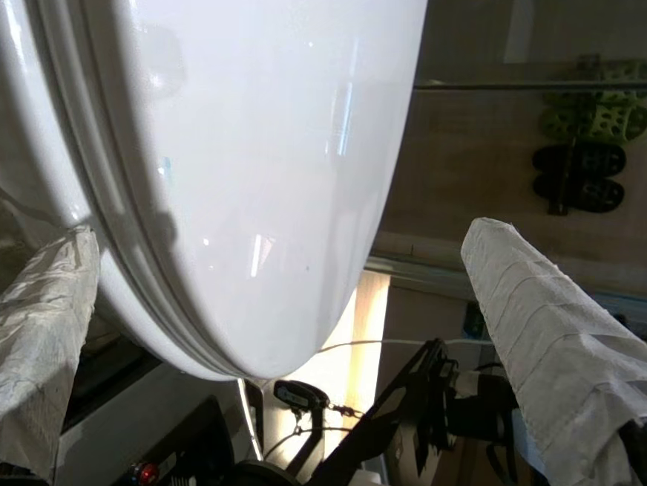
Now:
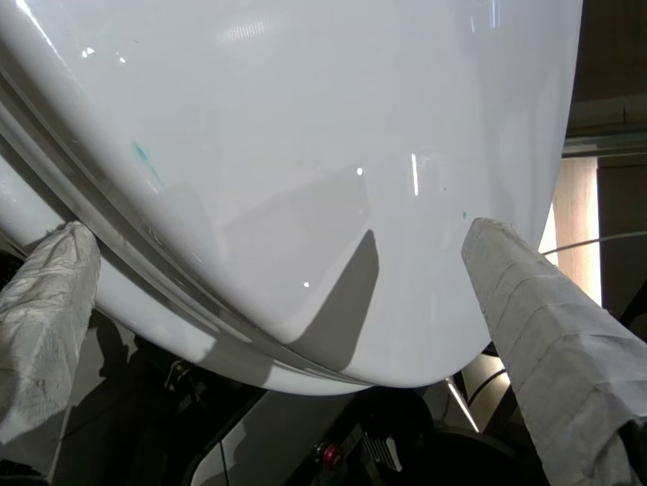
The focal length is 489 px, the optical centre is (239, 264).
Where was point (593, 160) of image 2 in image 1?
[387, 277]
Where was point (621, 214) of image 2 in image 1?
[397, 325]
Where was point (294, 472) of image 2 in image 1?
[110, 485]
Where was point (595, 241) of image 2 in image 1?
[378, 342]
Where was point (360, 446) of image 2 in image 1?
[170, 478]
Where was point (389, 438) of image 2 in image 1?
[192, 477]
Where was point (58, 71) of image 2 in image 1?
[139, 102]
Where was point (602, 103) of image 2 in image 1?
[400, 237]
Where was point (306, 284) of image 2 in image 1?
[215, 277]
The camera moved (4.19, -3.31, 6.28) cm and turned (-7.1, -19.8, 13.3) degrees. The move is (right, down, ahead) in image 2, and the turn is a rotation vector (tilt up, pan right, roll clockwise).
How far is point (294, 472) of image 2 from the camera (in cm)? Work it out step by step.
Same point in image 1: (110, 485)
Lens distortion: small
With the camera's turn undone = (110, 485) rotated by (7.1, 19.8, -13.3) degrees = (327, 416)
Shift in y = 416 − 472 = -56 px
Pixels from centre = 416 − 264 = 152 px
Depth = (focal length × move down − pixels from centre × move ahead) ÷ shift = (489 × (-3.31) − 152 × 6.28) ÷ (-56) = (-1618.59 − 954.56) ÷ (-56) = -2573.15 ÷ (-56) = 45.9 cm
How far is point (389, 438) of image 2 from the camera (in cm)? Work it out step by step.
Same point in image 1: (192, 477)
Lens distortion: small
With the camera's turn undone = (192, 477) rotated by (7.1, 19.8, -13.3) degrees = (405, 401)
Shift in y = 401 − 438 = -37 px
Pixels from centre = 401 − 264 = 137 px
Depth = (focal length × move down − pixels from centre × move ahead) ÷ shift = (489 × (-3.31) − 137 × 6.28) ÷ (-37) = (-1618.59 − 860.36) ÷ (-37) = -2478.95 ÷ (-37) = 67.0 cm
